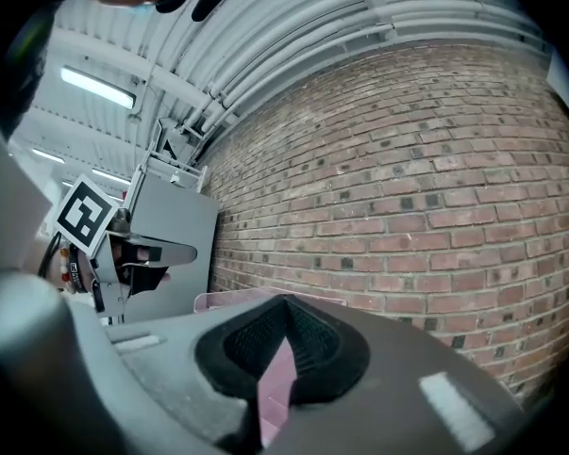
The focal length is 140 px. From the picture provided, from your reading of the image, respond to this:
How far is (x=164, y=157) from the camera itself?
1.063m

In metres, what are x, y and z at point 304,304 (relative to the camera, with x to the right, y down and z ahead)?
(0.013, 0.052, 0.089)

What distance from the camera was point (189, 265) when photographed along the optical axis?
0.740m

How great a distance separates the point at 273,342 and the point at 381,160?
0.577 metres

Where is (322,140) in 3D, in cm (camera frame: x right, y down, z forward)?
(17.6, -40.5, 59.3)

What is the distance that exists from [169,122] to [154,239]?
2342 millimetres

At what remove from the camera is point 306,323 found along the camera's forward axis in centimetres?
7.7

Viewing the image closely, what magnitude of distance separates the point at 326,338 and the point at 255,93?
172.3cm

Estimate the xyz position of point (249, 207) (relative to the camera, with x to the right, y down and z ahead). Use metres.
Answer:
(-0.202, -0.114, 0.808)

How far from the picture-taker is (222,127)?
160.8 centimetres

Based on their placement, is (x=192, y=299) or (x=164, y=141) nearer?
(x=192, y=299)

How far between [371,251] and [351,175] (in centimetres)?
27.8

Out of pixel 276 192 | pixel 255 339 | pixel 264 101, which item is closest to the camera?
pixel 255 339

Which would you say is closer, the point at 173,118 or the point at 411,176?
the point at 411,176

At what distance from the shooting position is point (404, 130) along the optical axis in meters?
0.371

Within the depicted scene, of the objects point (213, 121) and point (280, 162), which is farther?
point (213, 121)

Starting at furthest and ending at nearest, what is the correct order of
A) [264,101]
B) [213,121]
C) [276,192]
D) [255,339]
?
[213,121], [264,101], [276,192], [255,339]

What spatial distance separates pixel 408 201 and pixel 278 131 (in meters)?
0.826

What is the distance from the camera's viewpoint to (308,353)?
0.230 ft

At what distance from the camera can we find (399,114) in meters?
0.384

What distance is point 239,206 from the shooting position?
0.883 meters

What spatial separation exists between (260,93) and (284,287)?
1602 millimetres

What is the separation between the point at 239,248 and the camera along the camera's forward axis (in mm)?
789
